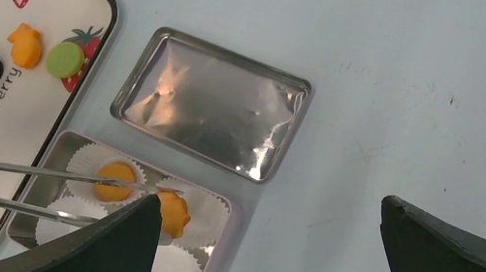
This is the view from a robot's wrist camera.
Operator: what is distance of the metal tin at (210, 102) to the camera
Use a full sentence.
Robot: The estimated depth of the metal tin at (210, 102) from the camera is 400 millimetres.
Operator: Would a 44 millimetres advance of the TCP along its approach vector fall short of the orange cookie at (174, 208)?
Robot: Yes.
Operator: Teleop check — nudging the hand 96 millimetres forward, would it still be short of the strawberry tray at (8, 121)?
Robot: Yes.
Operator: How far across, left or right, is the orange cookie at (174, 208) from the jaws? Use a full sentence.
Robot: The lateral move that lines the hand up with the orange cookie at (174, 208) is 82 millimetres to the left.
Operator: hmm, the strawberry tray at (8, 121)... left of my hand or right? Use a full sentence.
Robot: Aligning the TCP with the strawberry tray at (8, 121) requires a shift to the left.
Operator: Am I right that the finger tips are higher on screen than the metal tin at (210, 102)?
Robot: No.
